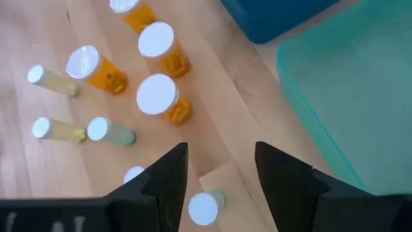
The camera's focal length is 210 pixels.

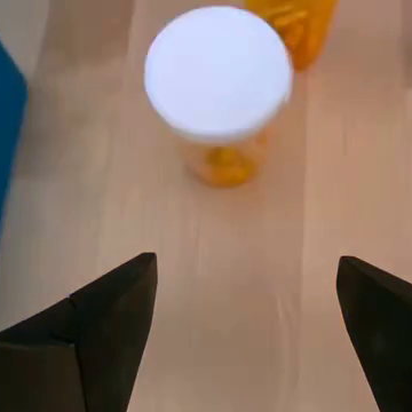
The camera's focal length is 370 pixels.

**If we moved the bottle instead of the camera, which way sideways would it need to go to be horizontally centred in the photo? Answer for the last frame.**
Left

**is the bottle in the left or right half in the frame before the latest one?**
Left

